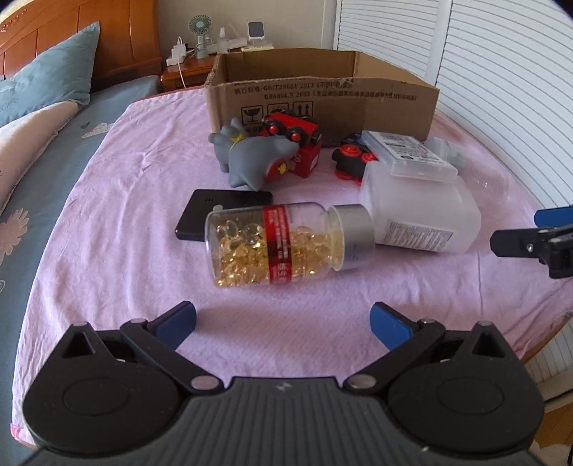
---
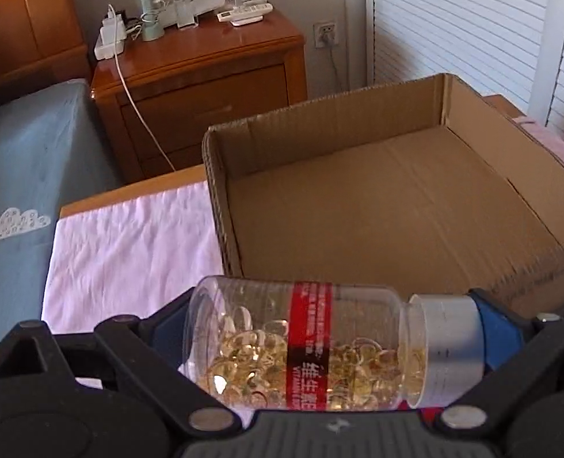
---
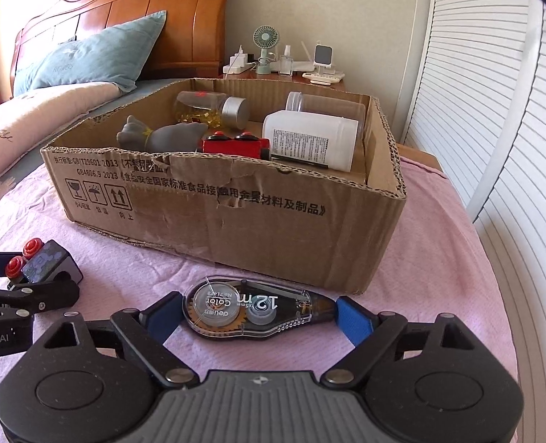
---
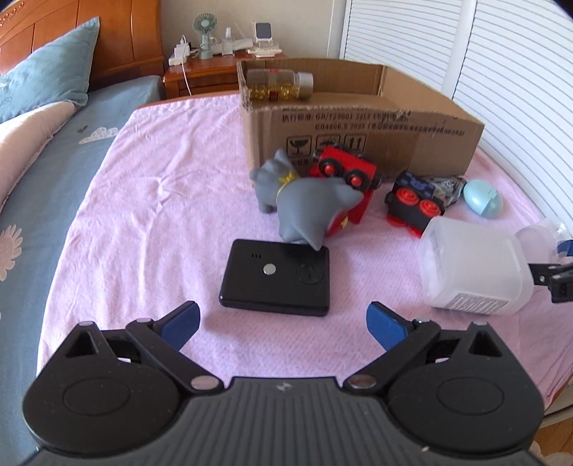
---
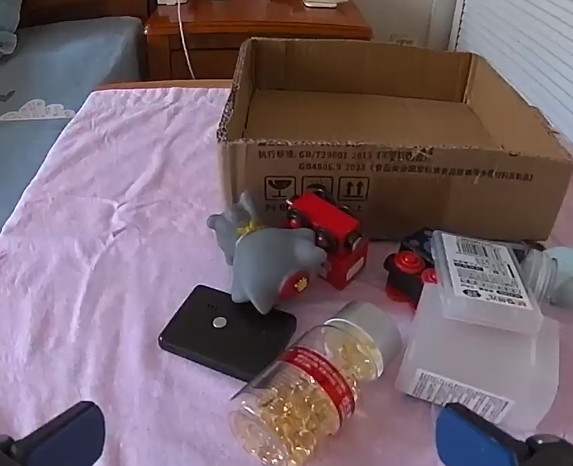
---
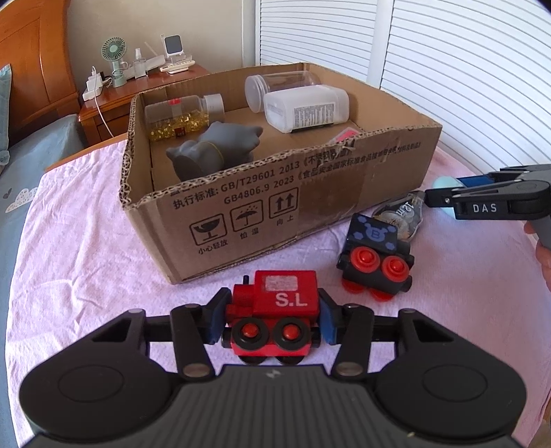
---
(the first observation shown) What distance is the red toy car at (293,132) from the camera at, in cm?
20.8
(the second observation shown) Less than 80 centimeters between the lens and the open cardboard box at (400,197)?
yes
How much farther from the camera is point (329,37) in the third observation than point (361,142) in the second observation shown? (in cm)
53.9
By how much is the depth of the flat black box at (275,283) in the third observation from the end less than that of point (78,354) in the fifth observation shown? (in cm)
11.3
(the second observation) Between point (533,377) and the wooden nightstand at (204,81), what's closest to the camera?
point (533,377)
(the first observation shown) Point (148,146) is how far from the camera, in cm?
28.4
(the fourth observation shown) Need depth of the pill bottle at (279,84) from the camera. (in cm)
32.7
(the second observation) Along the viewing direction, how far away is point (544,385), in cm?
6.9
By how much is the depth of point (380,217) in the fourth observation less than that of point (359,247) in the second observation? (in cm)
11.5
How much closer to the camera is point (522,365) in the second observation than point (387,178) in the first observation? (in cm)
10.0
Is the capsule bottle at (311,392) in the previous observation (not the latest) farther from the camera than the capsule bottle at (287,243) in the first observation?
yes
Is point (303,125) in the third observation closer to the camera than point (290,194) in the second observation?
yes
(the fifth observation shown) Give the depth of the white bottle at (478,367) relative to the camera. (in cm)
23.6
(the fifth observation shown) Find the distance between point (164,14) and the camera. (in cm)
103.4
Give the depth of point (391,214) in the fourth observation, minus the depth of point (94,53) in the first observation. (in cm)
-44.2
